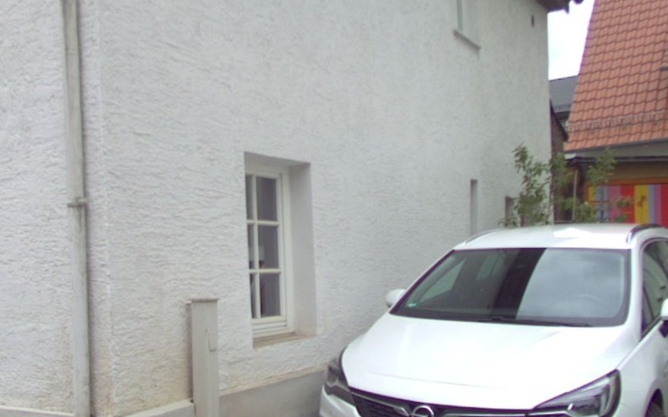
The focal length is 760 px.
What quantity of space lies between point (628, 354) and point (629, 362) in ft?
0.26

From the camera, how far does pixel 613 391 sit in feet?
12.7

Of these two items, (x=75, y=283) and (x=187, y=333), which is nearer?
(x=75, y=283)

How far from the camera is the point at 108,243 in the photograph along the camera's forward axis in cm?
347

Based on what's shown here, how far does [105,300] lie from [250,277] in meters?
1.21

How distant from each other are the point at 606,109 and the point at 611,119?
53cm

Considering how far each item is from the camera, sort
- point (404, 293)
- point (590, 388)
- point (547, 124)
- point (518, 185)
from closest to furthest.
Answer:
point (590, 388)
point (404, 293)
point (518, 185)
point (547, 124)

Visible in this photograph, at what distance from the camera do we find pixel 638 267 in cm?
501

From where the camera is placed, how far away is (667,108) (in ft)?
65.2

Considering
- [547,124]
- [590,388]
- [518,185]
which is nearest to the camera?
[590,388]

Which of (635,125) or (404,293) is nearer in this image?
(404,293)

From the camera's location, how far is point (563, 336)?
425cm

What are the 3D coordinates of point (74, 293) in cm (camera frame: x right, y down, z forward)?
(-125, 39, 350)

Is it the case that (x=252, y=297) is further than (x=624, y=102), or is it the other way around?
(x=624, y=102)

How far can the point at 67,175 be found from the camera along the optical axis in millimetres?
3609

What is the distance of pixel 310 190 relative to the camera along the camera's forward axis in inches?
209

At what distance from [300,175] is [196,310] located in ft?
5.62

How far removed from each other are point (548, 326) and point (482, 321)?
0.35 metres

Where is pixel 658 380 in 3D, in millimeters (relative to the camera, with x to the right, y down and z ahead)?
(1612, 871, 4186)

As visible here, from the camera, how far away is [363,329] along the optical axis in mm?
4878

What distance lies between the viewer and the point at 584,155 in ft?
41.6

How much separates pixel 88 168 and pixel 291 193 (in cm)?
201

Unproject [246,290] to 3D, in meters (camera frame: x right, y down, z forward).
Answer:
(-0.53, 0.47, 4.45)
